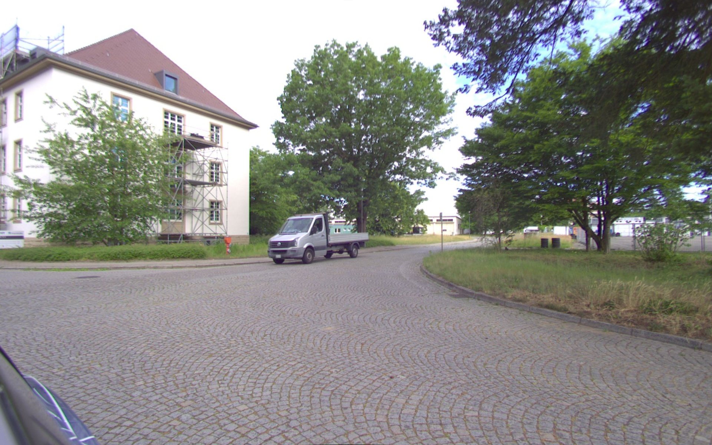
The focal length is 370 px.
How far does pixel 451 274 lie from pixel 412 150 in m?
21.8

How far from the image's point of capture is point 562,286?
9.31m

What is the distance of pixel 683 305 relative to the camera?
5.82 m

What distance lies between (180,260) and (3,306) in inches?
451

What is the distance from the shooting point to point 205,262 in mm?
18697

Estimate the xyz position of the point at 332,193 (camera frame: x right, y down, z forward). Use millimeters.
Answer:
(-1376, -2147, 28876)

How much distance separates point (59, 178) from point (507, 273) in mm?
23751

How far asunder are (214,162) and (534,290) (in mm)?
31169

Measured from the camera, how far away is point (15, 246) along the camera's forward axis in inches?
861

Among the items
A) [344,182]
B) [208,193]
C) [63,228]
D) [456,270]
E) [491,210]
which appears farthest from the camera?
[208,193]

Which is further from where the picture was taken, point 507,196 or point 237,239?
point 237,239

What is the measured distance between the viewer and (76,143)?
21385 millimetres

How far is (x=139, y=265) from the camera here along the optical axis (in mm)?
17189

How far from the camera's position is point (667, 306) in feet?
19.6

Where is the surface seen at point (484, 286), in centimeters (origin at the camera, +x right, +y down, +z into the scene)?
(344, 163, 948)

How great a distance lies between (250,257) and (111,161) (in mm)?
10406

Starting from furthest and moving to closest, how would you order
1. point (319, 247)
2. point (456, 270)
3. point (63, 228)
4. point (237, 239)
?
point (237, 239), point (63, 228), point (319, 247), point (456, 270)

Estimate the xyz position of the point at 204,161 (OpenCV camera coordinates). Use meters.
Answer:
(-13.08, -5.23, 33.10)

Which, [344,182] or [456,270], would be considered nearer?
[456,270]

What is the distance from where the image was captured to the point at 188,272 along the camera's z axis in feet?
47.9

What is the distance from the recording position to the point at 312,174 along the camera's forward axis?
28653 mm

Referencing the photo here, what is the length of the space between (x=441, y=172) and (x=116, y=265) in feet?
82.7

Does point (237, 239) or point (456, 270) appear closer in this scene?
point (456, 270)
